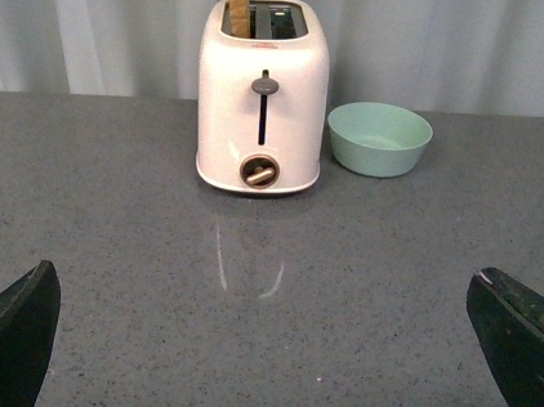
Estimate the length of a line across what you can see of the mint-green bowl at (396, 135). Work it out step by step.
Physical span ≈ 11.3 cm
Edge pixels: (331, 136), (427, 144)
Apparent span = √((427 − 331)² + (144 − 136)²) = 96 px
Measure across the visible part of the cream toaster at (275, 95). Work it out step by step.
Physical span ≈ 12.3 cm
Edge pixels: (198, 93), (324, 97)
Apparent span = √((324 − 198)² + (97 − 93)²) = 126 px
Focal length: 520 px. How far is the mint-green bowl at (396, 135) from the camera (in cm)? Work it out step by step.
Depth = focal length × physical span / apparent span = 520 × 11.3 / 96 = 61.2 cm
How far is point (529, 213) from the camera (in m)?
0.540
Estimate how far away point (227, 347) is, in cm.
38.7
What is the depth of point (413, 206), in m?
0.548
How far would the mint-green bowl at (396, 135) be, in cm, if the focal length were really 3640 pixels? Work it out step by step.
Depth = focal length × physical span / apparent span = 3640 × 11.3 / 96 = 428.5 cm
